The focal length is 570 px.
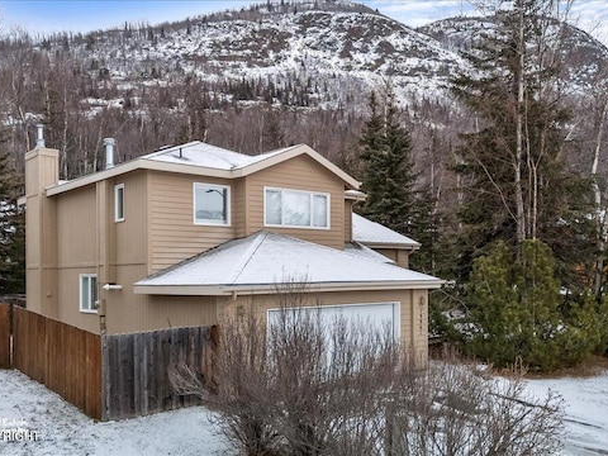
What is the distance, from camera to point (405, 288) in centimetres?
1291

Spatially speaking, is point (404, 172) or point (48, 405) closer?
point (48, 405)

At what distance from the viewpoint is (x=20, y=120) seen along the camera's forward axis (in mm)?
42112

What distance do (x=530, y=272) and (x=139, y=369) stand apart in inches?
360

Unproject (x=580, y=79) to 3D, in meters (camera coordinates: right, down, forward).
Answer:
(9.11, -4.90, 18.52)

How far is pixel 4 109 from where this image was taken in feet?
128

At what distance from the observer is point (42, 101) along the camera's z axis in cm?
4428

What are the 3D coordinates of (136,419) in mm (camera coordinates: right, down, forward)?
(-2696, 3090, 9394)

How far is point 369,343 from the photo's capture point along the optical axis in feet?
21.3

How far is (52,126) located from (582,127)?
32.9 metres

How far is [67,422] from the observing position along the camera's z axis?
9.25 metres

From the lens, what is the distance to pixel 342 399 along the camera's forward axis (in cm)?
598

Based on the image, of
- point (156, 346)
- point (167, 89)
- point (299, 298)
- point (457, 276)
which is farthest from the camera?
point (167, 89)

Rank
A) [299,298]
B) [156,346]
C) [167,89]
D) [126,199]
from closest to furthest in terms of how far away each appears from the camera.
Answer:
[299,298] < [156,346] < [126,199] < [167,89]

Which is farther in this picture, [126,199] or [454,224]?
[454,224]

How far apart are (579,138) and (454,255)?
5844 millimetres

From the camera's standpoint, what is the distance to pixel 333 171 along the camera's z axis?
51.0 ft

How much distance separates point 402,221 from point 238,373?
21.6 metres

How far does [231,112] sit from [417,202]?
41.6 m

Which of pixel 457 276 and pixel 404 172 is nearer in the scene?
pixel 457 276

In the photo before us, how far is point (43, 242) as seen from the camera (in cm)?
1714

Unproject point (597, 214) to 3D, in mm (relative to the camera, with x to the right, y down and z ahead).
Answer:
(8436, -383, 16172)

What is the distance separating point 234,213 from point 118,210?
2.79 m
